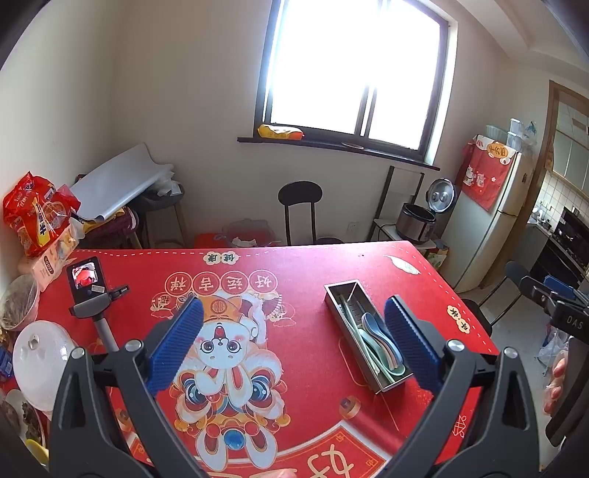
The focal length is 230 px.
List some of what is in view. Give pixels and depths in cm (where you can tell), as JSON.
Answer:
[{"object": "spoons", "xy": [375, 332], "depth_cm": 44.5}, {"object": "tray", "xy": [337, 300]}, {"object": "tripod", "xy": [90, 290]}, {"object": "white domed lid", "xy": [40, 353]}]

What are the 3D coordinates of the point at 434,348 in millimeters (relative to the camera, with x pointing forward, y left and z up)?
(68, -54, -44)

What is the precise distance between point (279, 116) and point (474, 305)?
162.0 centimetres

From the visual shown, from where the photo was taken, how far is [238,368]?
0.364 meters

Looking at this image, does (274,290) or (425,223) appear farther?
(425,223)

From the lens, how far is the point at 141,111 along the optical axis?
876mm

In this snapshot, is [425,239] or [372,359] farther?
[425,239]

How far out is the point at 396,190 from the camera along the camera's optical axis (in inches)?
62.79

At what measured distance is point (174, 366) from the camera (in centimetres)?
7.5

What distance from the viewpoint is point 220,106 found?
1.013 metres

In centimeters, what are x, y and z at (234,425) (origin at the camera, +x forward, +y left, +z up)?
(26.7, 9.8, -31.2)

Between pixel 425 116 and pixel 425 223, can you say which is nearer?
pixel 425 223

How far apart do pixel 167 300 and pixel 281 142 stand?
1.017m

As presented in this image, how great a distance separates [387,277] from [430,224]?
0.957 m

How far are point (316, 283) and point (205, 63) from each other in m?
1.167

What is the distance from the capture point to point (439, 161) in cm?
155.6

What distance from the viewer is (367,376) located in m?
0.364

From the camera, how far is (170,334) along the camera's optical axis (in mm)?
78
